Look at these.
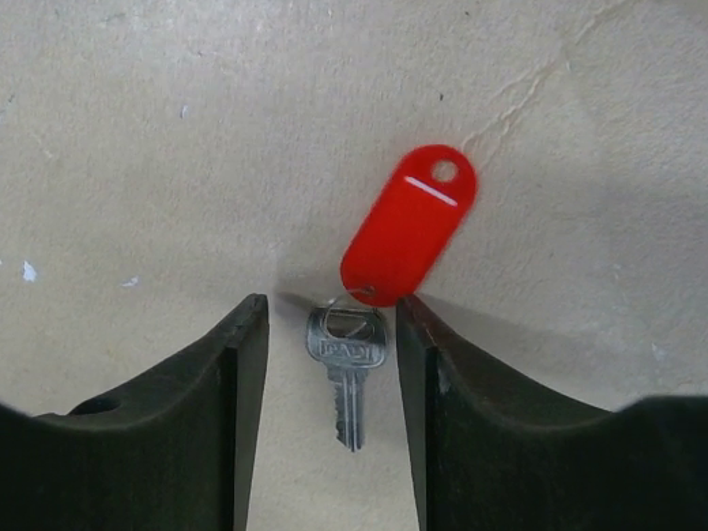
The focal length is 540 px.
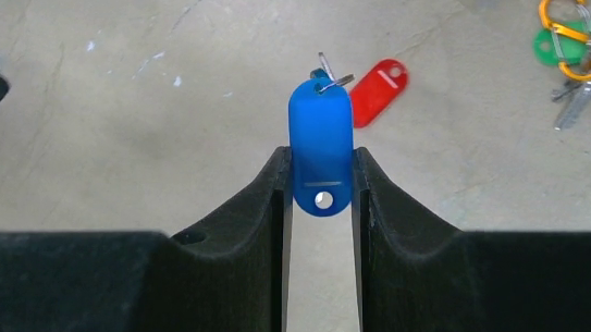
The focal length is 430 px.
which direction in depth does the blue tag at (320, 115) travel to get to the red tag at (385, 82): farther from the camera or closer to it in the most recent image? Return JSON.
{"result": "farther"}
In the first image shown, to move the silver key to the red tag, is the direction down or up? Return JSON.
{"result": "up"}
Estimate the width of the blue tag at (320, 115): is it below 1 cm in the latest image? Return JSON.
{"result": false}
